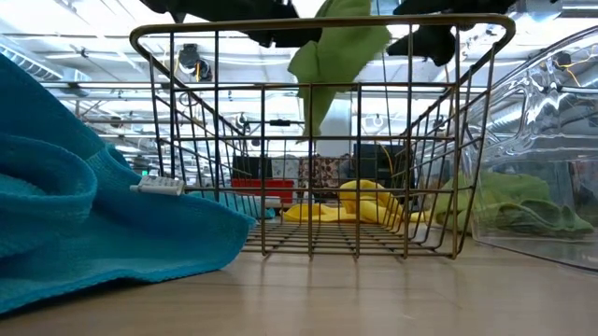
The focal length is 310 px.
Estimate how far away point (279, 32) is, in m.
0.384
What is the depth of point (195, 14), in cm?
40.7
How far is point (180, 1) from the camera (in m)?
0.392
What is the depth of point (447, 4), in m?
0.330
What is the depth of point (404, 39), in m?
0.414
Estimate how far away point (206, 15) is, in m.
0.402
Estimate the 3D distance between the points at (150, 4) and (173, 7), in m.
0.059
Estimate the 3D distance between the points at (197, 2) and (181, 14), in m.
0.033
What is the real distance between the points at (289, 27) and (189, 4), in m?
0.131
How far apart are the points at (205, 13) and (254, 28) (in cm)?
11.1
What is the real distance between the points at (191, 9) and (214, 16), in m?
0.032
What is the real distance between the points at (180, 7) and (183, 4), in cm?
0.6
